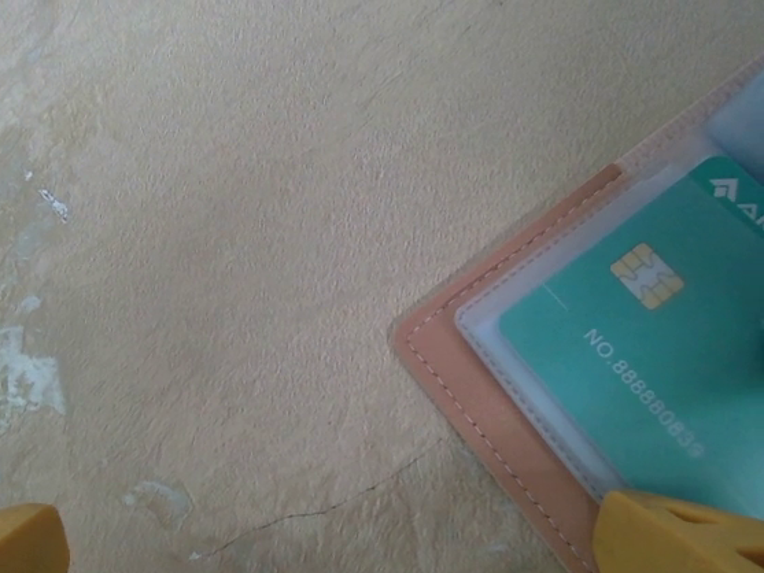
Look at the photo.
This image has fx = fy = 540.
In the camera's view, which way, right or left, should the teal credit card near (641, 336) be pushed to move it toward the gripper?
left
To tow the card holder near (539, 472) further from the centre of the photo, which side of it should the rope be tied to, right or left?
right
